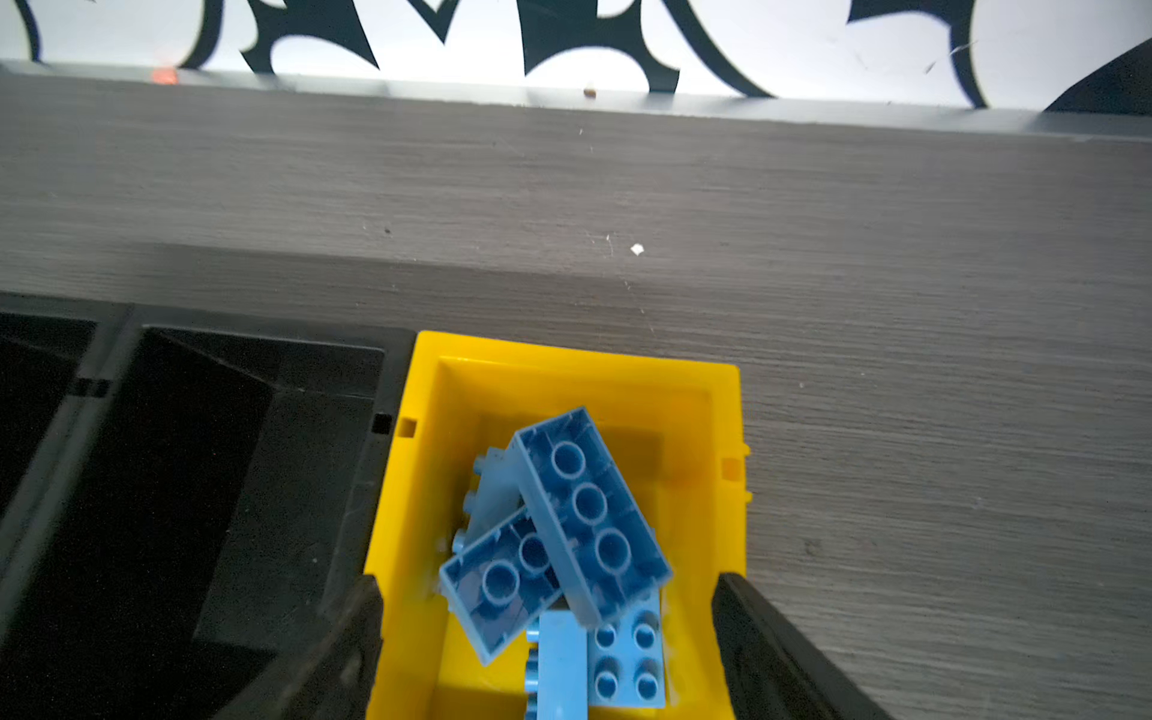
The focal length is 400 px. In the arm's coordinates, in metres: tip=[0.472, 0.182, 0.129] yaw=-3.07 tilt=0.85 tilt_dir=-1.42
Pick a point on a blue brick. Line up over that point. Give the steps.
Blue brick: pixel (558, 661)
Where the gripper would land: (569, 562)
Offset right in the image ≈ -0.004 m
Offset up in the image ≈ -0.030 m
Image right, in the arm's axes = (cos(yaw), sin(yaw)) = (cos(-3.07), sin(-3.07)) = (-0.997, -0.072)
Image up, in the arm's axes = (-sin(yaw), cos(yaw)) = (0.072, -0.997)
Move = offset right × image right + offset up × image up = -0.004 × (-0.997, -0.072) + (-0.030) × (0.072, -0.997) = (0.002, 0.030) m
New position = tip + move = (0.472, 0.182) + (0.002, 0.030) = (0.474, 0.212) m
Length of the move = √(0.002² + 0.030²) = 0.030 m
Lined up before the move (within 0.02 m)? 0.030 ≥ 0.02, so no
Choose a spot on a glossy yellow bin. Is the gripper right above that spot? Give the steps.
Glossy yellow bin: pixel (482, 388)
Where the gripper would land: (569, 562)
Offset right in the image ≈ -0.033 m
Offset up in the image ≈ 0.067 m
Image right, in the arm's axes = (cos(yaw), sin(yaw)) = (cos(-3.07), sin(-3.07)) = (-0.997, -0.072)
Image up, in the arm's axes = (-sin(yaw), cos(yaw)) = (0.072, -0.997)
Move = offset right × image right + offset up × image up = -0.033 × (-0.997, -0.072) + 0.067 × (0.072, -0.997) = (0.038, -0.064) m
New position = tip + move = (0.472, 0.182) + (0.038, -0.064) = (0.510, 0.118) m
Length of the move = √(0.038² + (-0.064)²) = 0.074 m
Lined up (within 0.02 m)? 0.074 ≥ 0.02, so no
